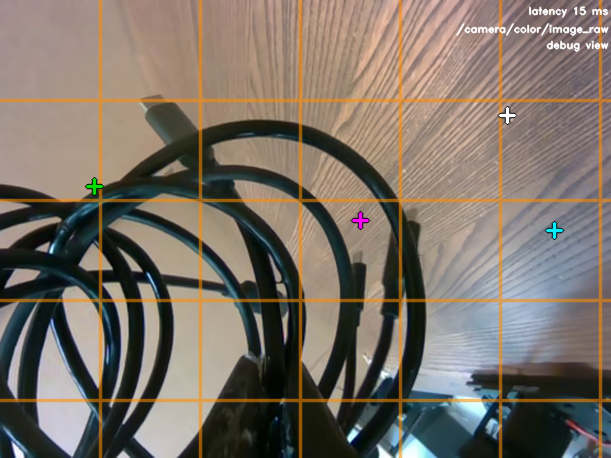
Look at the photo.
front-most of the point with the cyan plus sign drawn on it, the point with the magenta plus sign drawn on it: point with the cyan plus sign drawn on it
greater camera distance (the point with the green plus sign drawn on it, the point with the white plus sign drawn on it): point with the green plus sign drawn on it
